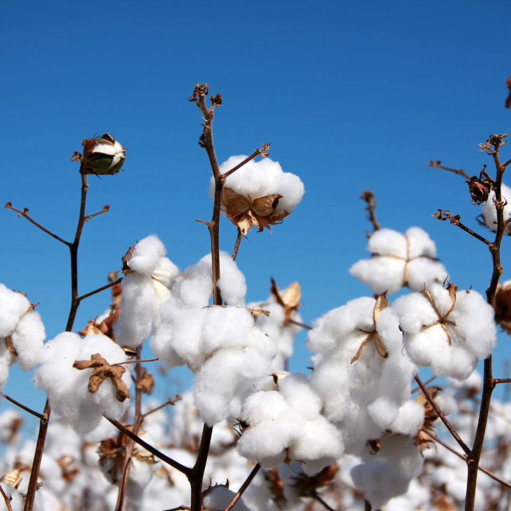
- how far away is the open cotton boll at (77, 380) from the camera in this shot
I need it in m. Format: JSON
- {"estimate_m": 0.568}
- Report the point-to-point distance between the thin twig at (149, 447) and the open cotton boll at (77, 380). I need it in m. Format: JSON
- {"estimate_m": 0.075}
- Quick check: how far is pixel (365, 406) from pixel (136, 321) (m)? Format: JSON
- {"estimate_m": 0.202}
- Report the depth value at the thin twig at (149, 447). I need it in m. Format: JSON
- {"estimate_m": 0.585}
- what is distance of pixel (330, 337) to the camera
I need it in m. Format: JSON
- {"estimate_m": 0.643}
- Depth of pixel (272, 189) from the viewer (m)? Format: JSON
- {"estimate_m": 0.635}
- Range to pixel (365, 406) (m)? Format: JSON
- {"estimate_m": 0.644}
